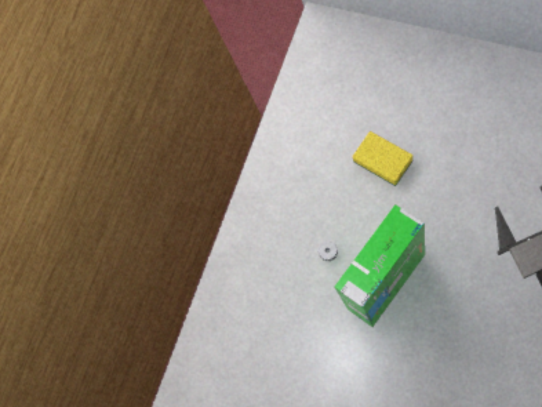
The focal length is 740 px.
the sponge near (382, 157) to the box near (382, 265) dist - 1 ft
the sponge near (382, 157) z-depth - 5 ft
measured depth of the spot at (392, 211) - 4 ft
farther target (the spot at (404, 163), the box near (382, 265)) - the spot at (404, 163)
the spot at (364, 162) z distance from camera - 5 ft
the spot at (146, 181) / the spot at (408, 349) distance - 3 ft
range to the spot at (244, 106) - 8 ft
